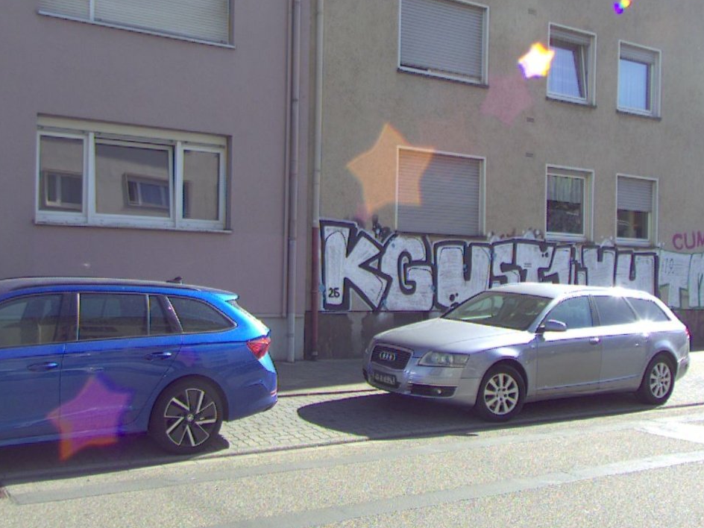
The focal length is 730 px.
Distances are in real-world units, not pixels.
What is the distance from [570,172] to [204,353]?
11.5 m

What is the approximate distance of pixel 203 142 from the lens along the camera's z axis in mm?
11252

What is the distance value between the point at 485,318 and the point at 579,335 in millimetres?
1144

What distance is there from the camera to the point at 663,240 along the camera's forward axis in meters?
17.4

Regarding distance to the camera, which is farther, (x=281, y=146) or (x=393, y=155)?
(x=393, y=155)

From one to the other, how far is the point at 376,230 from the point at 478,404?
5046 mm

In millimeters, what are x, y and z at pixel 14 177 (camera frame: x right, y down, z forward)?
(-4548, -1117, 9512)

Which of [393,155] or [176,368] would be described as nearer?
[176,368]

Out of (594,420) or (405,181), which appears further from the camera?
(405,181)

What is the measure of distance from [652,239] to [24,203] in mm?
13428

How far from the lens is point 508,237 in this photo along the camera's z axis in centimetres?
1468

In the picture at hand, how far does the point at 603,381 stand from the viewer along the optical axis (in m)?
9.43

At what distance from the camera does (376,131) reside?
12.9 meters

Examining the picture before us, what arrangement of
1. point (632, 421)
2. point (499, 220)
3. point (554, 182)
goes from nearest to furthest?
point (632, 421) → point (499, 220) → point (554, 182)

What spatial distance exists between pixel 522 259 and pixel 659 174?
4.62 metres

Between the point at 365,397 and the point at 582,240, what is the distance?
858 centimetres

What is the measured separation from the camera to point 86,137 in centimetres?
1024

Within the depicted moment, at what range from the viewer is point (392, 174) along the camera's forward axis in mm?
13152

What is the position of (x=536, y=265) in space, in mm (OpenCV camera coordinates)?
(3645, 39, 15164)

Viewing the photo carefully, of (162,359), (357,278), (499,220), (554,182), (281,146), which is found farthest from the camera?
(554,182)

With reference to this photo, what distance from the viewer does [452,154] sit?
554 inches

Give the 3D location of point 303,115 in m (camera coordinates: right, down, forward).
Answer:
(-0.81, -2.35, 12.08)

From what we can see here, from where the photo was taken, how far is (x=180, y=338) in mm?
6368
